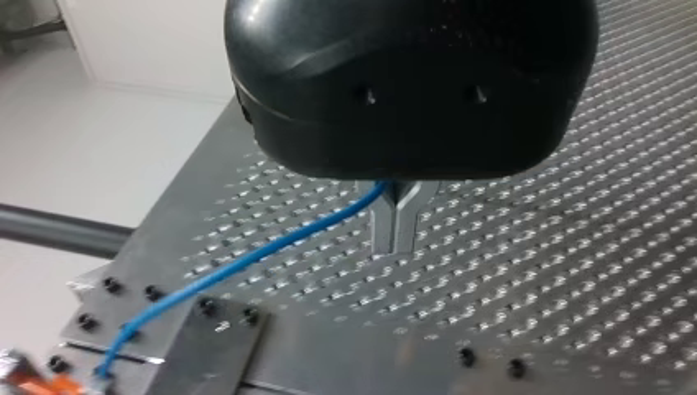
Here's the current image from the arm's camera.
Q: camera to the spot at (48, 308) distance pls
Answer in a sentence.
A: In this image, the depth of the spot at (48, 308) is roughly 45.7 in.
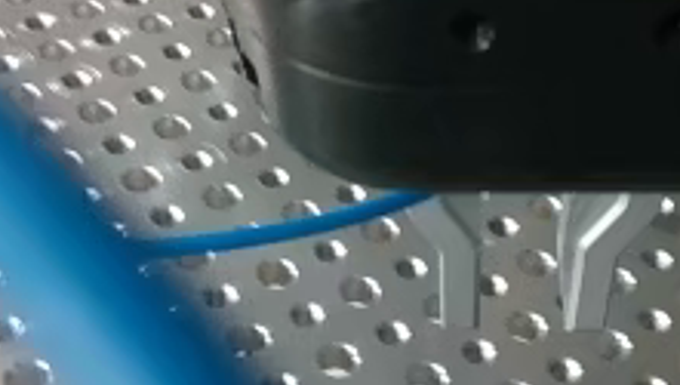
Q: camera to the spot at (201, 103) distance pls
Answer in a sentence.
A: In this image, the depth of the spot at (201, 103) is roughly 10.2 in.
